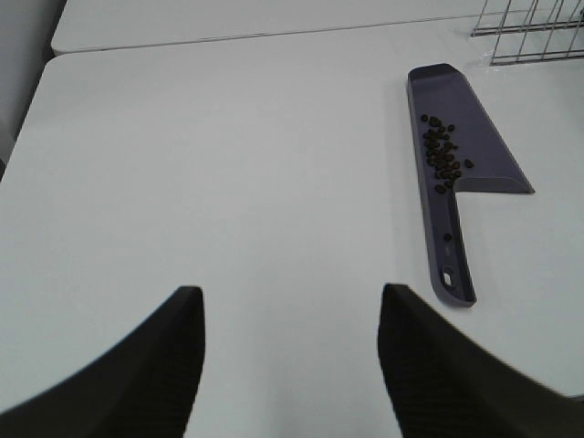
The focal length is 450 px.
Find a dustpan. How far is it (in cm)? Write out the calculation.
Location: (455, 128)
Endpoints: (418, 190), (524, 176)
Apparent span = √((524 − 418)² + (190 − 176)²) = 107 px
True span ≈ 12.0 cm
Distance from the camera = focal length × true span ÷ apparent span = 450 × 12.0 ÷ 107 = 50.5 cm
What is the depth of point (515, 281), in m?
0.411
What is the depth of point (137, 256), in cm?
43.6
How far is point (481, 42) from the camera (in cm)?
67.2
